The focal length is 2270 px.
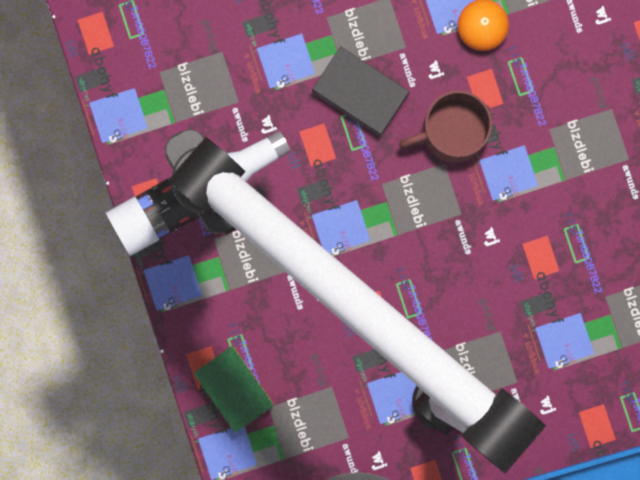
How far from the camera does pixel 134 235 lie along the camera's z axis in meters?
2.707

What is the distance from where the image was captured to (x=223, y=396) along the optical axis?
291.9 centimetres

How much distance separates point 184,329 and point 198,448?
0.156 meters

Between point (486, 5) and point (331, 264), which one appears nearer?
point (331, 264)

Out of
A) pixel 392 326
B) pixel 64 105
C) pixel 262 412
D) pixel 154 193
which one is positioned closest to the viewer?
pixel 392 326

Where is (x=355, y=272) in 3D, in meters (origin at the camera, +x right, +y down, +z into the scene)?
(0.046, 0.042, 2.966)

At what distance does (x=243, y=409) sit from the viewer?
2.918 meters

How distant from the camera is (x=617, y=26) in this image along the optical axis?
9.795 ft

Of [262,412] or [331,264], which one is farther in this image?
[262,412]

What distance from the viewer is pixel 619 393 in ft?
9.702

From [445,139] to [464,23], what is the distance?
155 millimetres

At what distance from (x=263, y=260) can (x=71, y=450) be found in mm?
815

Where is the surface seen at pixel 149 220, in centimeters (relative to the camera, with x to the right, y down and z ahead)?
(-20.3, -2.3, 270.7)

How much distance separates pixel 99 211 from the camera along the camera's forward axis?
367.0cm

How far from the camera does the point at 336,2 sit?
2987 millimetres

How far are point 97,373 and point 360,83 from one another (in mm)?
921

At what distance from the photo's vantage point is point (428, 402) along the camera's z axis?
2.835 metres

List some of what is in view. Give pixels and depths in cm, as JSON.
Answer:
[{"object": "sponge", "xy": [233, 389], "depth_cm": 292.0}, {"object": "mug", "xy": [454, 127], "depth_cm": 297.4}]
